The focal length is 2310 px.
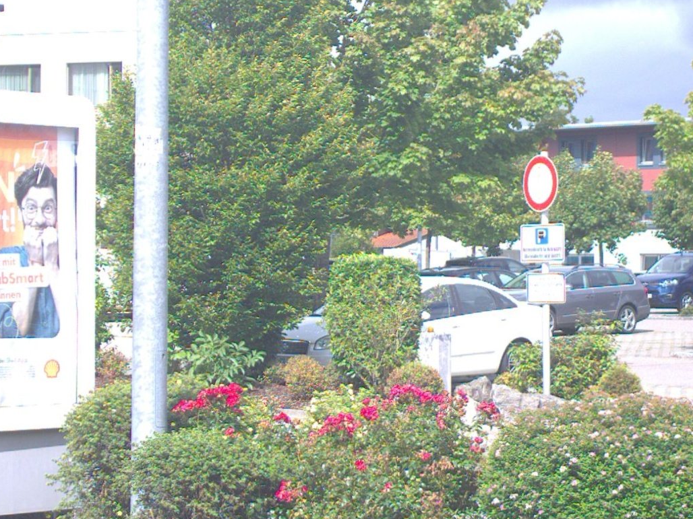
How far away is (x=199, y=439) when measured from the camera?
1182cm

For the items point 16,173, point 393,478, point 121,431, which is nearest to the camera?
point 393,478

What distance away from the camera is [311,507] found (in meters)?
11.6

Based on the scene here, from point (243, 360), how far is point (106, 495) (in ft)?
44.1

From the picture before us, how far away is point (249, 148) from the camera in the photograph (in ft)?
86.8

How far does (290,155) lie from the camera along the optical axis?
1045 inches

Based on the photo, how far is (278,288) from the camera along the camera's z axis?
26.6 meters

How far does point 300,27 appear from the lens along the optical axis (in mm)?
27058

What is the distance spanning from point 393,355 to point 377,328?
1.60 feet

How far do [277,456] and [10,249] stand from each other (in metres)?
2.56

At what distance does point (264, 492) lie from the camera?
38.0 feet

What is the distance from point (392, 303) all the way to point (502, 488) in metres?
15.0

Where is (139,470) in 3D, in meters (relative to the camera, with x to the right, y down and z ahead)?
(-1.06, 1.08, 11.78)

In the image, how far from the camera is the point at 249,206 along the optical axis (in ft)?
86.5

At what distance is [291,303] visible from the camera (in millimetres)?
26840

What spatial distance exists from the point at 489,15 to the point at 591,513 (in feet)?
71.6

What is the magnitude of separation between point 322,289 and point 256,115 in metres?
2.17

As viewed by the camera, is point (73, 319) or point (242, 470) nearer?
point (242, 470)

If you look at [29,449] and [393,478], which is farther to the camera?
[29,449]

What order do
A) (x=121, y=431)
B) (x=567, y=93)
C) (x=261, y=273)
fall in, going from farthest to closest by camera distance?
(x=567, y=93) → (x=261, y=273) → (x=121, y=431)

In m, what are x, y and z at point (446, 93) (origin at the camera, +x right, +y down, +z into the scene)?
(1.28, -2.12, 29.60)

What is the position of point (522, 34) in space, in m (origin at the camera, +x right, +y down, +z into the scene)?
(2.38, -3.02, 31.27)

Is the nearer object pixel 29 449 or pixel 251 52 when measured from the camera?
pixel 29 449
